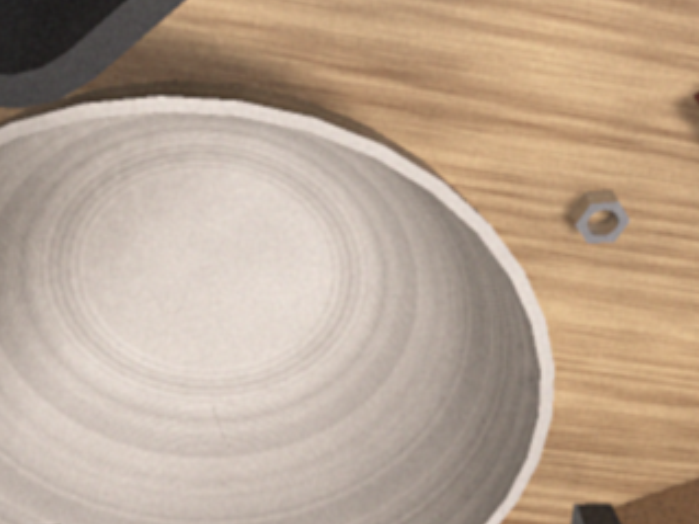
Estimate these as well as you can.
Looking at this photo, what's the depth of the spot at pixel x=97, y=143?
In this image, the depth of the spot at pixel x=97, y=143 is roughly 24.6 cm.
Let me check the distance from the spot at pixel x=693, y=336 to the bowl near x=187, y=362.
Taking depth into account, the spot at pixel x=693, y=336 and the bowl near x=187, y=362 are 15.2 cm apart.
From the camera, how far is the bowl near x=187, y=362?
The range from the camera to the bowl near x=187, y=362 is 29.9 cm.
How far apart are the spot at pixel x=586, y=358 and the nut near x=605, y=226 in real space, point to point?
The estimated distance from the nut near x=605, y=226 to the spot at pixel x=586, y=358 is 5.0 cm.
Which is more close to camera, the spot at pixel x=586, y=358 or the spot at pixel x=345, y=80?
From the camera's viewpoint, the closer of the spot at pixel x=586, y=358 and the spot at pixel x=345, y=80 is the spot at pixel x=345, y=80.
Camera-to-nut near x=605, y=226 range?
Relative to the camera, the nut near x=605, y=226 sits at a depth of 28.1 cm.
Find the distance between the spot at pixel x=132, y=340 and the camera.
The depth at the spot at pixel x=132, y=340 is 29.3 cm.
